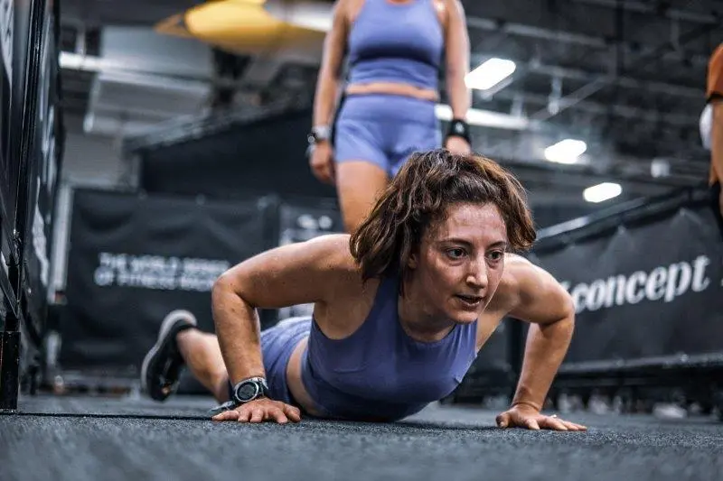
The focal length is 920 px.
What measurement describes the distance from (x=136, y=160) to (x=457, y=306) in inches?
219

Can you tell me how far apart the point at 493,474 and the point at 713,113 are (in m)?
2.09

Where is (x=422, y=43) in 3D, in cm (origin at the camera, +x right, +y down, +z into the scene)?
(17, -55, 254)

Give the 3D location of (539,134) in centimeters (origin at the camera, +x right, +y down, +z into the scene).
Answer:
(249, -148, 1288)

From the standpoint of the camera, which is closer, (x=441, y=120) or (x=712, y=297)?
(x=712, y=297)

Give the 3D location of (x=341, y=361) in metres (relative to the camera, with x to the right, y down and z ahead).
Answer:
(-0.04, 0.23, 1.73)

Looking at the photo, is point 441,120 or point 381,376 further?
point 441,120

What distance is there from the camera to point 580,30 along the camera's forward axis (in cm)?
915

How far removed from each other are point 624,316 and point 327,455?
112 inches

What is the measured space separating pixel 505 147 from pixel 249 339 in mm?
12782

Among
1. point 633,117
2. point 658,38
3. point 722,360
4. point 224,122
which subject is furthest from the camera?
point 633,117

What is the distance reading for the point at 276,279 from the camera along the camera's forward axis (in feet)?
5.42

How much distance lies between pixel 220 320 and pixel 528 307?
623 millimetres

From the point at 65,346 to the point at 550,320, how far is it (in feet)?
10.4

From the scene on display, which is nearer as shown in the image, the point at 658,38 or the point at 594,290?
the point at 594,290

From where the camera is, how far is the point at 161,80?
10.0 metres

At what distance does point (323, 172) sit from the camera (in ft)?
8.58

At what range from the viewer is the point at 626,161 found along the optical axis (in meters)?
13.9

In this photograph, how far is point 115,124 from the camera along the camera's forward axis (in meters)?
12.9

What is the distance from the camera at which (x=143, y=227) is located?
4.60m

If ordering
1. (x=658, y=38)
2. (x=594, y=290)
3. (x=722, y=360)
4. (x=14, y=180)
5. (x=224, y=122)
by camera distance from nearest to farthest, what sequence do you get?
(x=14, y=180) < (x=722, y=360) < (x=594, y=290) < (x=224, y=122) < (x=658, y=38)

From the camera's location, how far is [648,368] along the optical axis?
134 inches

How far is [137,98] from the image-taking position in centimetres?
1046
